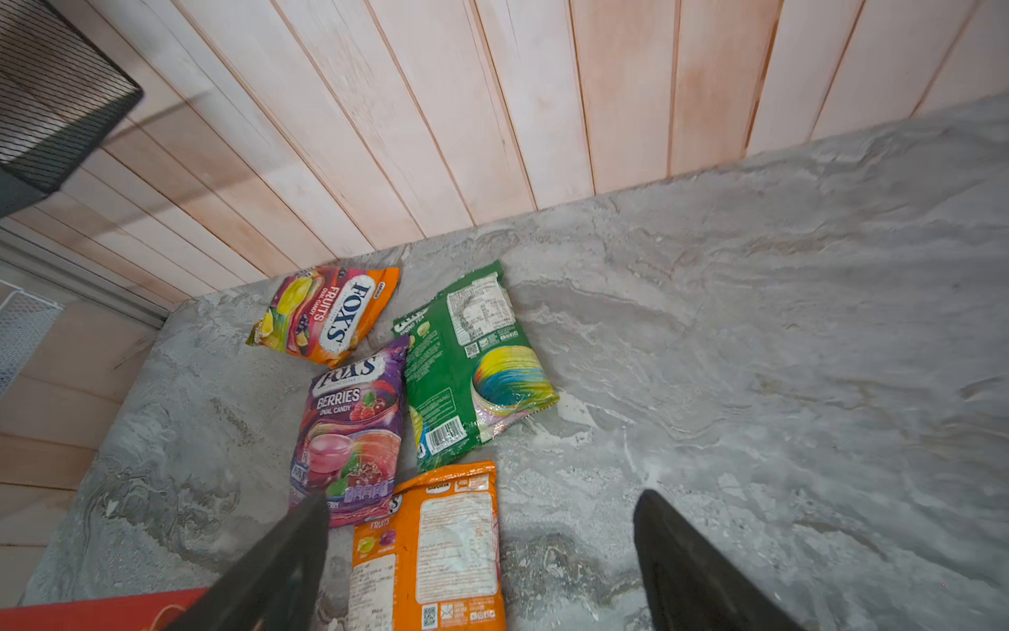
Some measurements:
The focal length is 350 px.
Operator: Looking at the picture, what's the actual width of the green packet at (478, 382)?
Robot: 12 centimetres.
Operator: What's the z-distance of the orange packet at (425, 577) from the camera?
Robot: 25 centimetres.
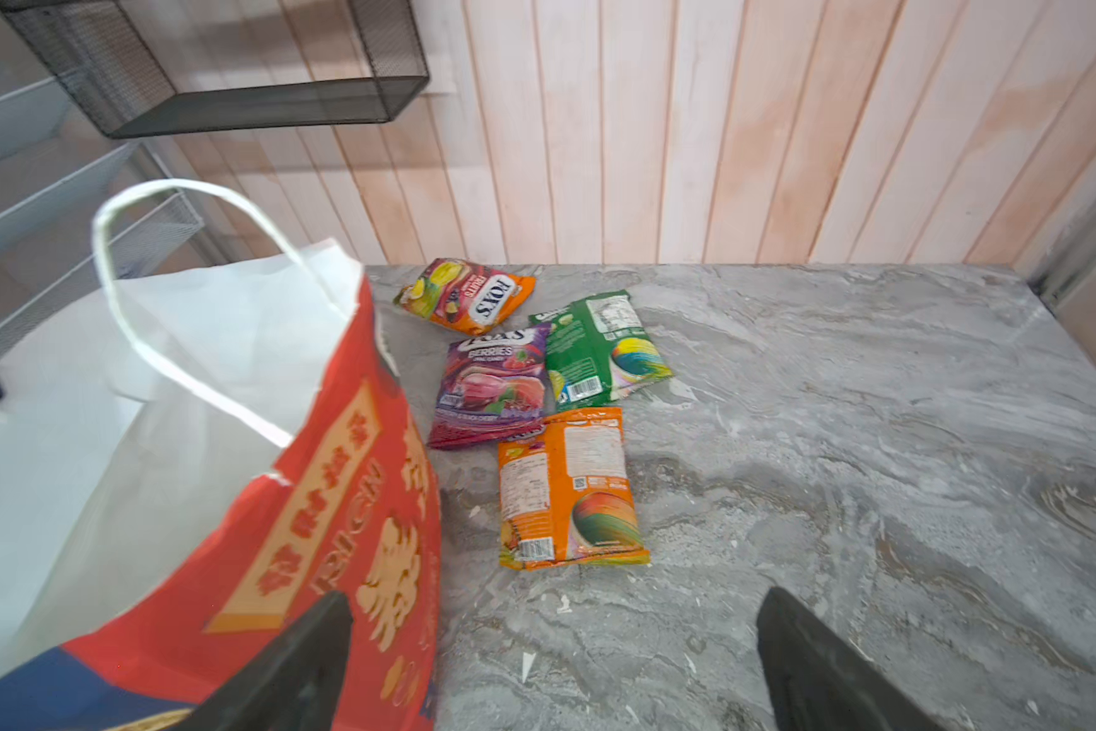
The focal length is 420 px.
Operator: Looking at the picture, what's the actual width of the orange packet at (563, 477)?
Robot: 12 centimetres.
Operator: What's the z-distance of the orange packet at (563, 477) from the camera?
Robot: 39 centimetres.
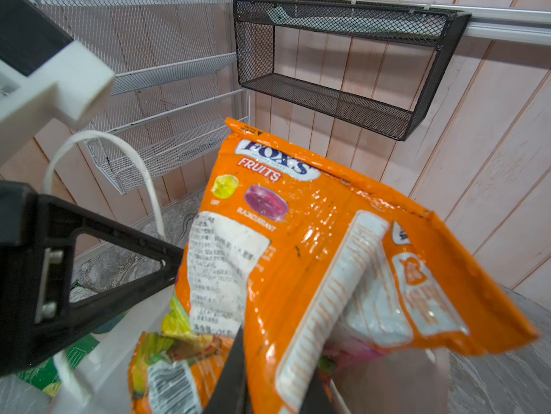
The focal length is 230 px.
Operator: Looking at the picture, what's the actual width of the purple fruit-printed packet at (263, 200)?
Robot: 1 centimetre.
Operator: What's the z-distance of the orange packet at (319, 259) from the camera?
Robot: 8 centimetres.
